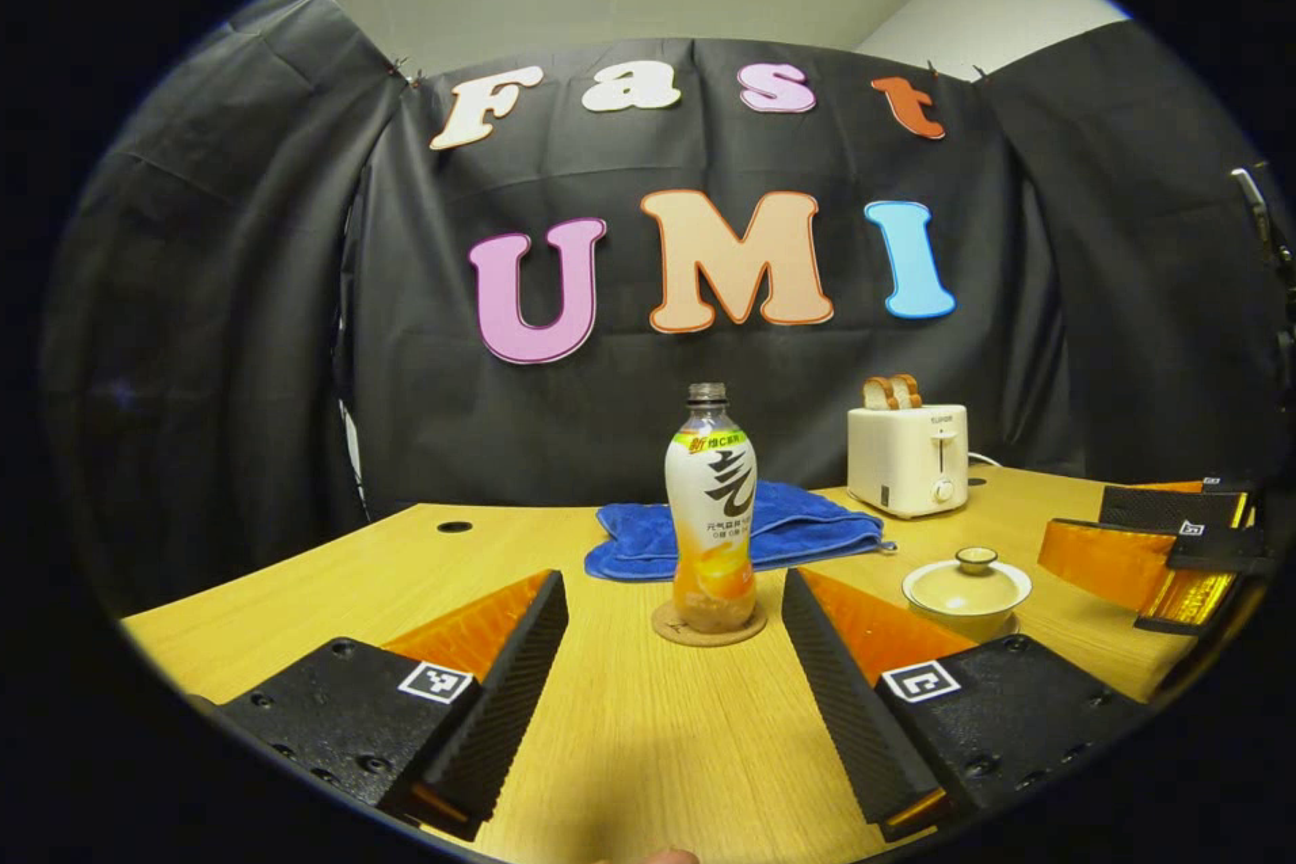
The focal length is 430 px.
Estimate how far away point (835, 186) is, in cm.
81.8
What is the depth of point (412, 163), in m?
0.735
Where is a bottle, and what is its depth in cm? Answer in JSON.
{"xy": [711, 456], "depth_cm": 25.8}
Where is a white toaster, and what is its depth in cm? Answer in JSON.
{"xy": [903, 442], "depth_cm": 50.7}
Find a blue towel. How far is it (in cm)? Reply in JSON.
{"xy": [807, 531], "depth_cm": 43.6}
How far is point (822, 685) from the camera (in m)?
0.087
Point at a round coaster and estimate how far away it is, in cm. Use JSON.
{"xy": [669, 625], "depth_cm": 28.0}
